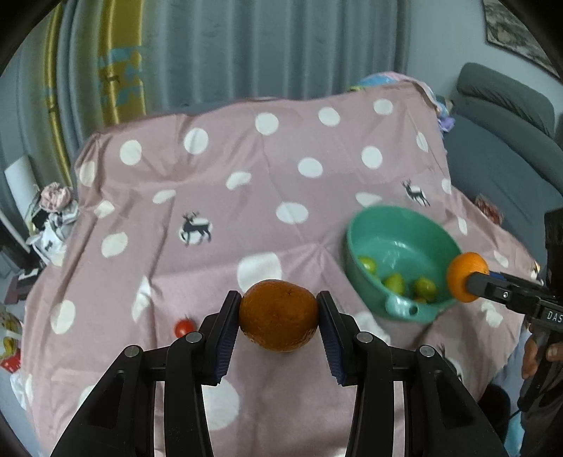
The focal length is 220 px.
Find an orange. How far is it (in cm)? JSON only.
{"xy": [278, 313], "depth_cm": 9.4}
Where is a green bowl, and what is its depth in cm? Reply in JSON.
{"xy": [405, 243], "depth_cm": 36.1}
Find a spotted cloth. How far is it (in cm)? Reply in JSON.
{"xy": [274, 178], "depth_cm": 53.3}
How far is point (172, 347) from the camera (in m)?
0.067
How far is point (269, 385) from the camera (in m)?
0.207
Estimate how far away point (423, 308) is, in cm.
19.9
